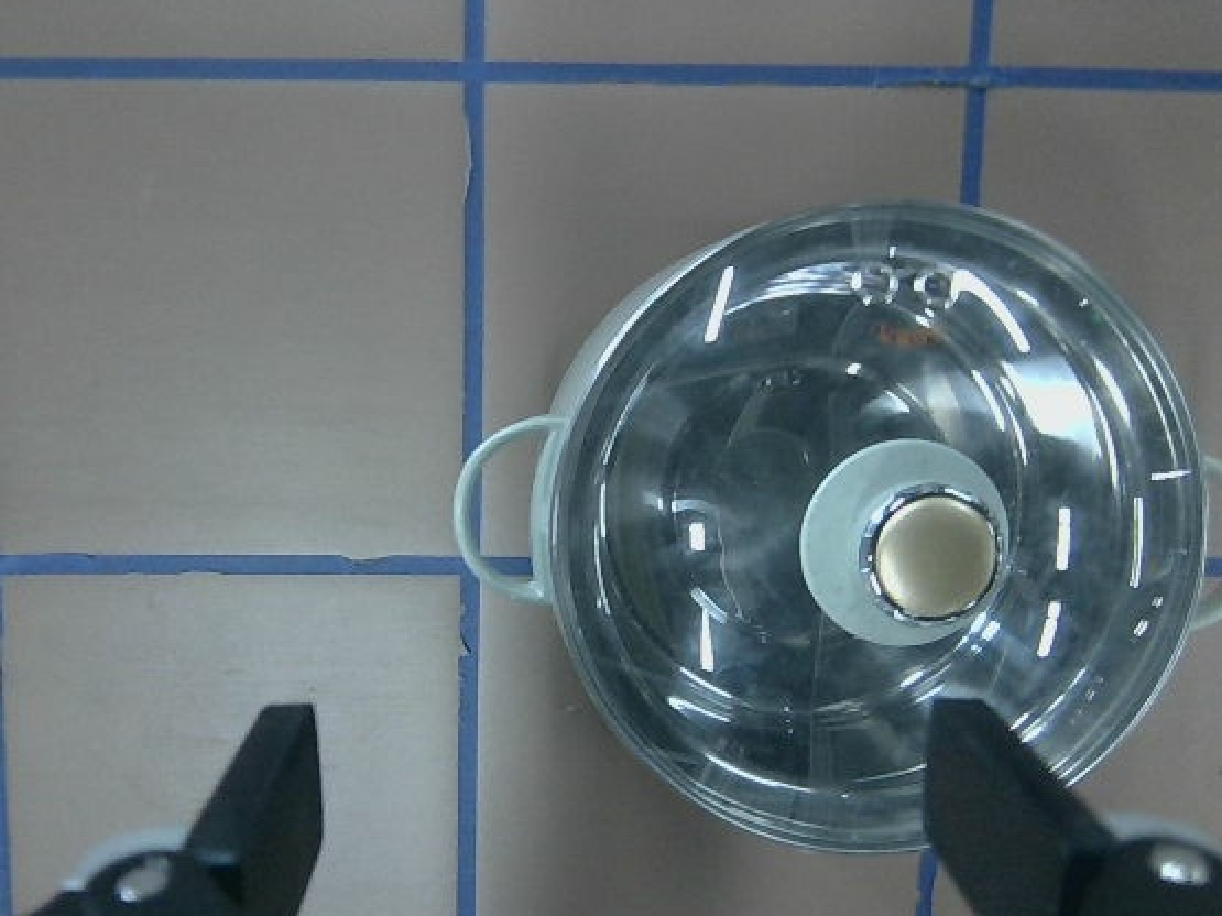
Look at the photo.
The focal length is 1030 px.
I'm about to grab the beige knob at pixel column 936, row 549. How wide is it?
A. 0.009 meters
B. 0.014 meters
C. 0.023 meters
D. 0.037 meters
D

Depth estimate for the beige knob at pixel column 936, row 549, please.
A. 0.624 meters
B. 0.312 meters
B

